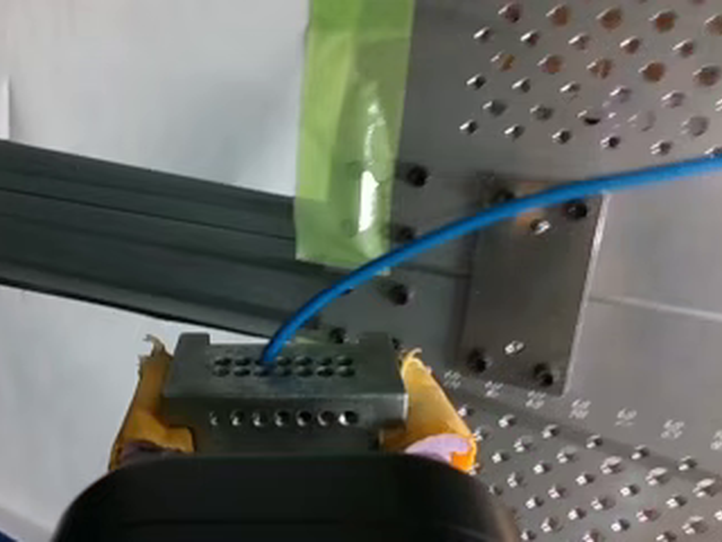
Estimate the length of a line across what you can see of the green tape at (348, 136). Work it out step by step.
True size ≈ 4.9 cm
Opposite edges: (299, 126), (398, 136)
Size in the image = sqrt((398 - 299)^2 + (136 - 126)^2) = 100 px
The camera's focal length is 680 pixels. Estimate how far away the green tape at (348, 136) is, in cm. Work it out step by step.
Depth = focal length * true size / size in the image = 680 * 4.9 / 100 = 33.3 cm
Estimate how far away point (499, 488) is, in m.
0.350
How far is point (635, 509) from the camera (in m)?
0.327
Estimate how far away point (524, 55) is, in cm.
29.8
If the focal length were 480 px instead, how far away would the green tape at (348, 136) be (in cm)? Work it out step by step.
Depth = focal length * true size / size in the image = 480 * 4.9 / 100 = 23.5 cm
